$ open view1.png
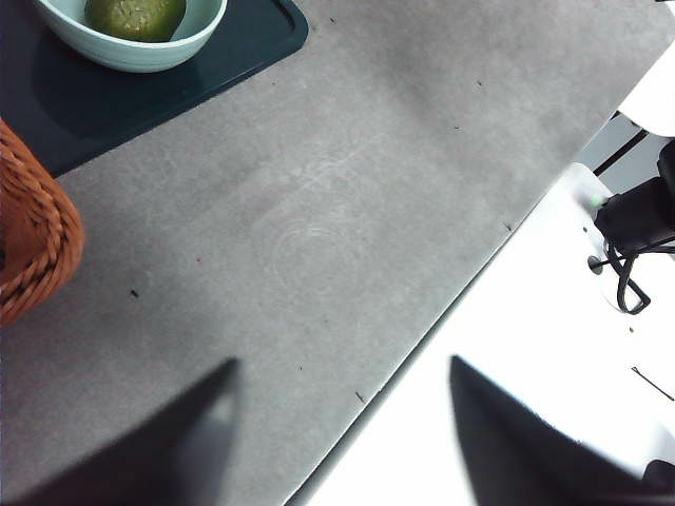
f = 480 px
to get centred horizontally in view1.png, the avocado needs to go right.
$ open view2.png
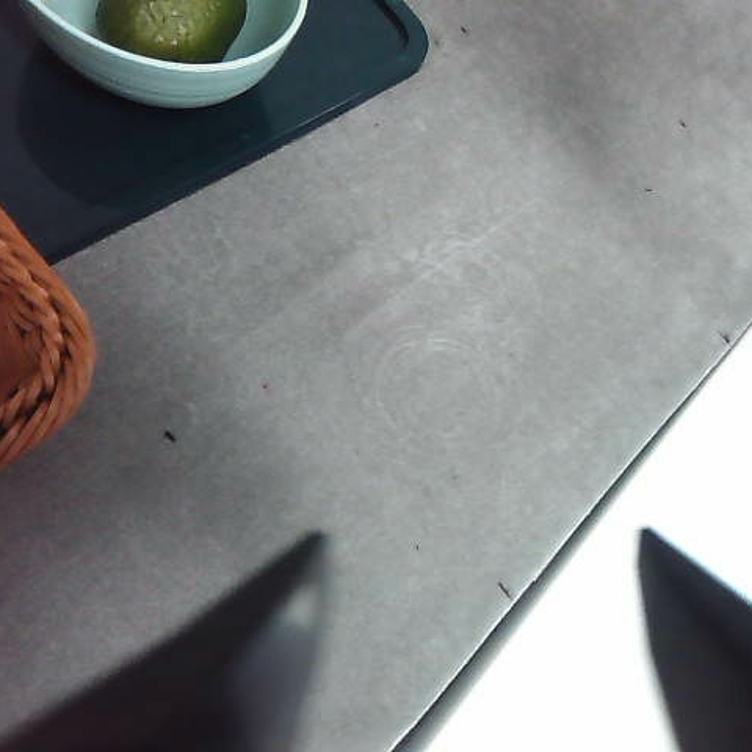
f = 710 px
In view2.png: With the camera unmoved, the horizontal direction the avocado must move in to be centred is right.
